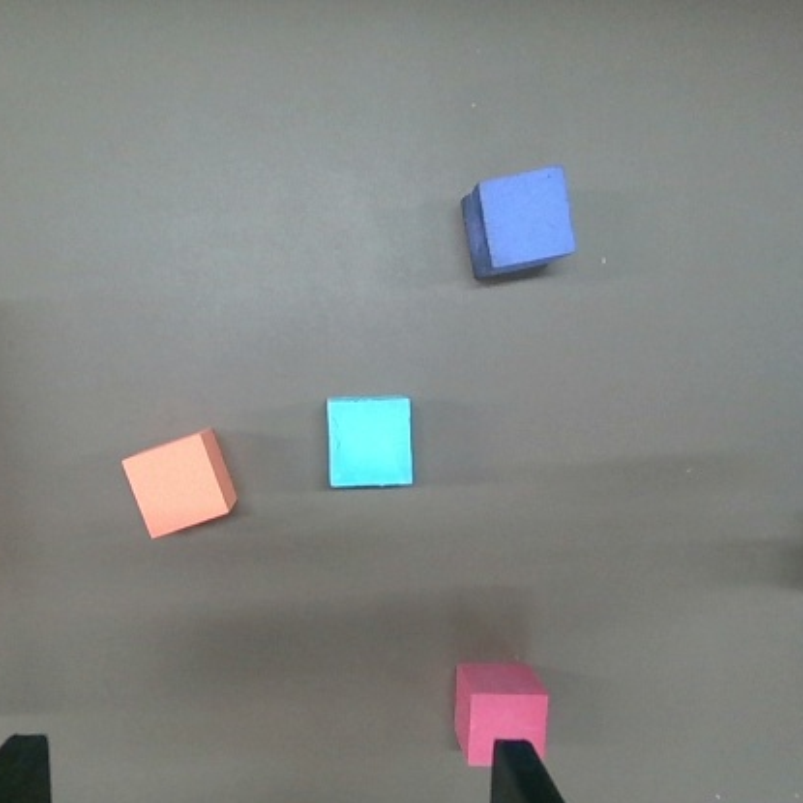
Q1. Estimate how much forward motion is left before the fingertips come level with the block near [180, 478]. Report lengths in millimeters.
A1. 370 mm ahead.

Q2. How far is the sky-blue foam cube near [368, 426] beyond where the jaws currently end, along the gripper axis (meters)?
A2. Something like 0.371 m.

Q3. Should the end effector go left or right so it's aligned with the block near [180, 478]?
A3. For the block near [180, 478], it's left.

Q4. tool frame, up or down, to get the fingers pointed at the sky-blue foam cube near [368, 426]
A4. You'd move up.

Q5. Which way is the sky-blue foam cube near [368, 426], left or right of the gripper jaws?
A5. Should be right.

